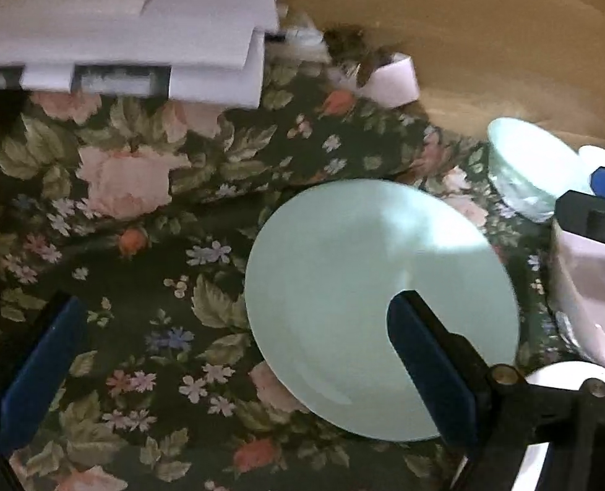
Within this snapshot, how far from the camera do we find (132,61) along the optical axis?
0.13 m

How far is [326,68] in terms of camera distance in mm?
200

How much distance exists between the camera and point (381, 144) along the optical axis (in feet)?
0.82

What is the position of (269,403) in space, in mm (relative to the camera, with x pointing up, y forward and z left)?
(-83, 186, 14)

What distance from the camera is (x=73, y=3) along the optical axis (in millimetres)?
142

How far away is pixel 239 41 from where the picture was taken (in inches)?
5.57

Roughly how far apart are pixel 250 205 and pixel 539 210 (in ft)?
0.85

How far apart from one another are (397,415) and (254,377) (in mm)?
80

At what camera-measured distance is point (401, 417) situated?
187mm

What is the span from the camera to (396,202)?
0.28 metres

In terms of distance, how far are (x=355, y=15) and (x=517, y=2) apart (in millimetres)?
171

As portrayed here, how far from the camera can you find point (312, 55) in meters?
0.20

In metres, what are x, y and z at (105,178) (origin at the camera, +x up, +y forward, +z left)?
(0.034, 0.181, 0.104)

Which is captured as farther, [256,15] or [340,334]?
[340,334]

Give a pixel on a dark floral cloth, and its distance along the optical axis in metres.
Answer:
(138, 383), 0.176 metres

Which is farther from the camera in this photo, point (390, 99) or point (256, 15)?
point (390, 99)

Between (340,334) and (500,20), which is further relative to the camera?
(500,20)

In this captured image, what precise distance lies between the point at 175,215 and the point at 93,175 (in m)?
0.07
